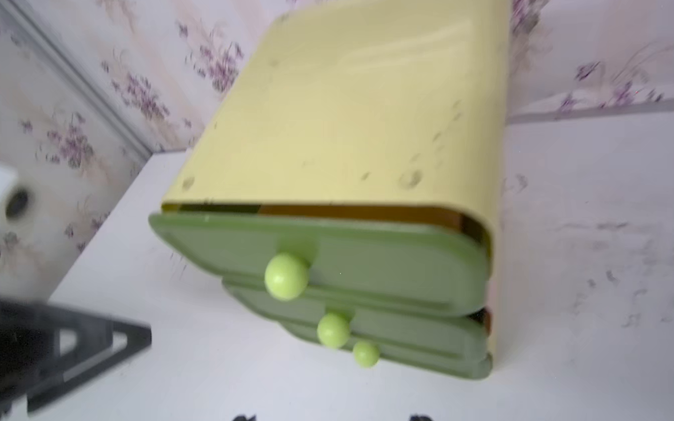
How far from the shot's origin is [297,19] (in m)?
0.290

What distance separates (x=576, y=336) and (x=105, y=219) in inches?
33.42

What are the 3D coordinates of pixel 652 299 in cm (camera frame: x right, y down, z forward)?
(26.4, 7.1, 28.7)

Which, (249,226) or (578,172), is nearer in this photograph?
(249,226)

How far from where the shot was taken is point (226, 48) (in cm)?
55.7

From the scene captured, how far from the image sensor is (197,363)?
0.393 meters

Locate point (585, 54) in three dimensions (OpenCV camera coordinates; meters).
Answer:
(0.290, -0.168, 0.423)

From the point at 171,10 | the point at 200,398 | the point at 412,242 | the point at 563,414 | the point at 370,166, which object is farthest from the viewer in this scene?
the point at 171,10

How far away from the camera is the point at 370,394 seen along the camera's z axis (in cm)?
30.9

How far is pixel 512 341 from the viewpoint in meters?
0.299

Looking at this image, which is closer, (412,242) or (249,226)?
(412,242)

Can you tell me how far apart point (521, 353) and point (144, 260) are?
0.558 meters

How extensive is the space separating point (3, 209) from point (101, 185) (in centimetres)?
65.0

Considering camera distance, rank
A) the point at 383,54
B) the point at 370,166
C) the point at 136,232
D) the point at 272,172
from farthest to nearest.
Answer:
the point at 136,232 > the point at 383,54 > the point at 272,172 > the point at 370,166

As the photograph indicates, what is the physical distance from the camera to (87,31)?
0.607m

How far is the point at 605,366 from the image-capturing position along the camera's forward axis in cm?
26.7

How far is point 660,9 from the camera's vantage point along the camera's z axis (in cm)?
37.9

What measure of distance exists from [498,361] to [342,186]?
0.237 metres

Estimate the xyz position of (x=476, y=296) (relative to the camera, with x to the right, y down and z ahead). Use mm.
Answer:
(64, 37, 155)

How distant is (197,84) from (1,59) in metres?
0.332

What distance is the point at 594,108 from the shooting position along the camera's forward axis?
453mm

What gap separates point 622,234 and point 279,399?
1.207 feet

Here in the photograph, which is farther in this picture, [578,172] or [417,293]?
[578,172]
